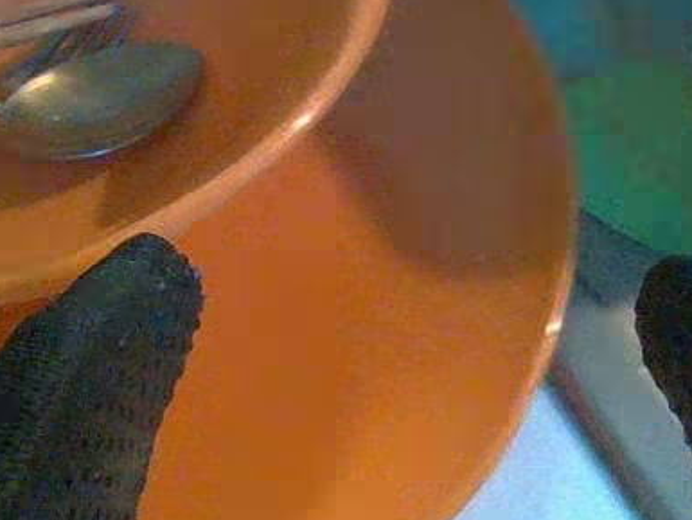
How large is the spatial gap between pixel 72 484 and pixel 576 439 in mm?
119

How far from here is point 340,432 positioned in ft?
0.508

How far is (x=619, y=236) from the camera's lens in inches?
7.31

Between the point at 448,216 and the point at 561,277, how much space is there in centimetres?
3.4

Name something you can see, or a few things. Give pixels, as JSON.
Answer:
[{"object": "spoon", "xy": [78, 105]}]

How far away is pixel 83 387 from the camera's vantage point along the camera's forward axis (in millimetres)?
69

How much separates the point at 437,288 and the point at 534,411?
0.113ft

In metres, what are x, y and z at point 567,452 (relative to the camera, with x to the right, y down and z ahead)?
(0.047, 0.041, 0.157)

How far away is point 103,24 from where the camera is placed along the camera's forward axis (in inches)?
7.68

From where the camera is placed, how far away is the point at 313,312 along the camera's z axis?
0.174 meters

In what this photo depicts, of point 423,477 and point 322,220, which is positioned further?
point 322,220

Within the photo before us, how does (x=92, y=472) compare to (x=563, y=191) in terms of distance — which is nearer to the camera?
(x=92, y=472)

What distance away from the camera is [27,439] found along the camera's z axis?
0.200 feet

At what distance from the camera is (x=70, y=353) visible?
0.069 metres

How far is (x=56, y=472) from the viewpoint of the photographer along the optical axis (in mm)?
64

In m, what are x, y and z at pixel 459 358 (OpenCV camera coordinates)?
(0.024, 0.021, 0.159)

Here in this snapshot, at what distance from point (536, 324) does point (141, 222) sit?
87 millimetres

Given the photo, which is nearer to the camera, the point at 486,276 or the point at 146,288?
the point at 146,288
